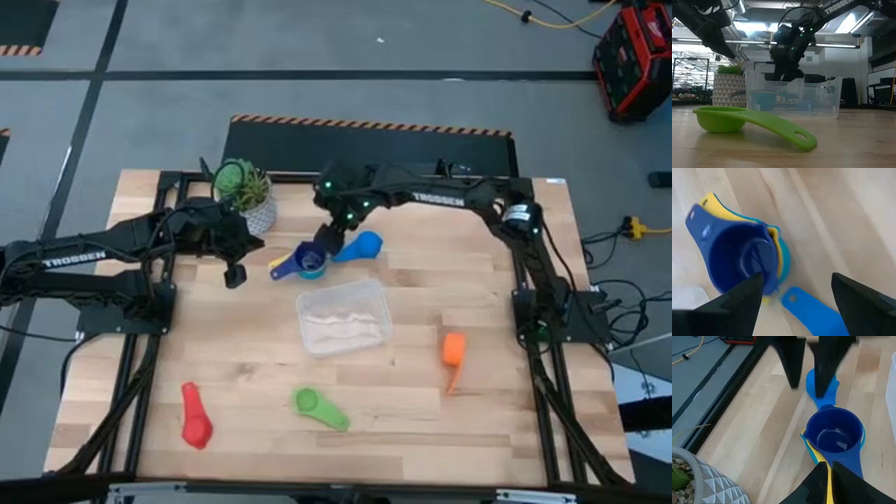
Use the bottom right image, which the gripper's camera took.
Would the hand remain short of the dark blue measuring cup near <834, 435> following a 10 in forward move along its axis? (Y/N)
N
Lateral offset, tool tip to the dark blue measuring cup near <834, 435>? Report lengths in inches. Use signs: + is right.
1.0
